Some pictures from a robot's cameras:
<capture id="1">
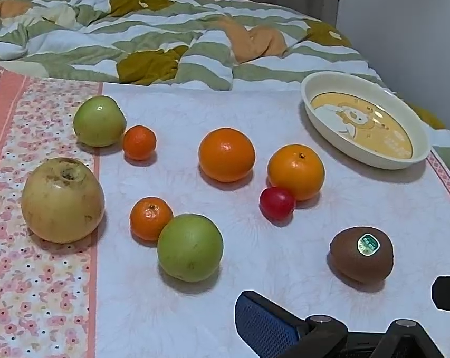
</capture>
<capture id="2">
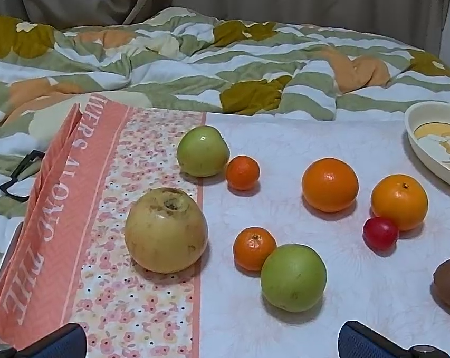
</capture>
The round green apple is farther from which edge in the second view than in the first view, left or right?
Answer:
Left.
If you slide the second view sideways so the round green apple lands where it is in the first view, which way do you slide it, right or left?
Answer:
Left.
